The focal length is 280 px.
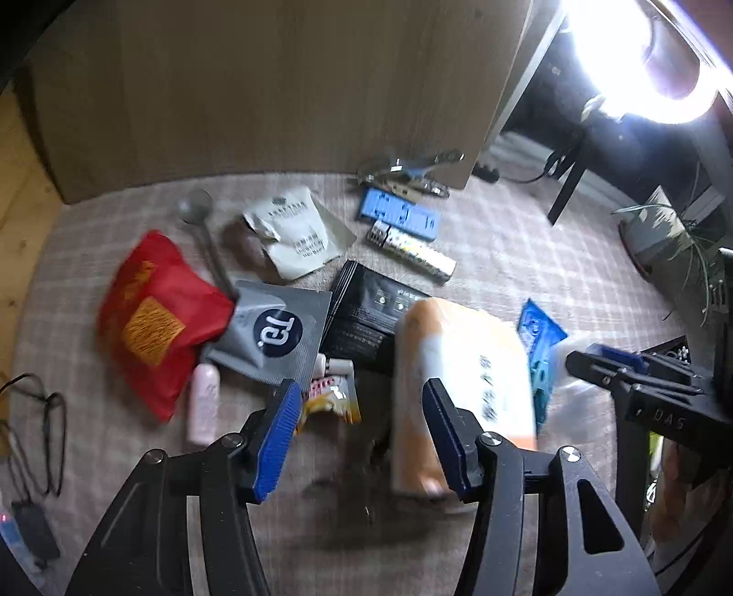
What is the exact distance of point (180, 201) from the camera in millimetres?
200

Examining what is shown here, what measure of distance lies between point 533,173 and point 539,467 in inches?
15.05

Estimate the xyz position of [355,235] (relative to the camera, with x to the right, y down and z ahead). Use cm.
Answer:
(-0.6, -5.6, 21.3)

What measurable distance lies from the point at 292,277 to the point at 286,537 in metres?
0.17

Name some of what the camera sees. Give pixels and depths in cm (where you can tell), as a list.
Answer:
- red pouch (156, 321)
- blue tray (399, 213): 22.6 cm
- black packet (367, 312): 18.2 cm
- white paper bag (298, 234): 20.1 cm
- orange-and-white pack (463, 381)
- wooden panel (275, 83)

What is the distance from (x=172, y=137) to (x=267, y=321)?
0.21m

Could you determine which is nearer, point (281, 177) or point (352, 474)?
point (352, 474)

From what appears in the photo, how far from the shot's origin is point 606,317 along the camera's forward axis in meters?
0.23

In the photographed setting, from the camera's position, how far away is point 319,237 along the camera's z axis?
0.20 meters

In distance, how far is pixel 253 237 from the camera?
0.20 m

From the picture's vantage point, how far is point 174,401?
0.458ft

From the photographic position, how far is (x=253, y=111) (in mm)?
190

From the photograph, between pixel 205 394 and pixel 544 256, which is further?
pixel 544 256

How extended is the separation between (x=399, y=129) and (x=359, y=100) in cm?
4.7

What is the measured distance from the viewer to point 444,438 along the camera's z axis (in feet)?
0.27

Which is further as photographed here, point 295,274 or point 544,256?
point 544,256

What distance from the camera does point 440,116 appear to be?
0.21 m

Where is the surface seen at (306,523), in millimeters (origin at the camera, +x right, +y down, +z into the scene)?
(-35, 131, 133)
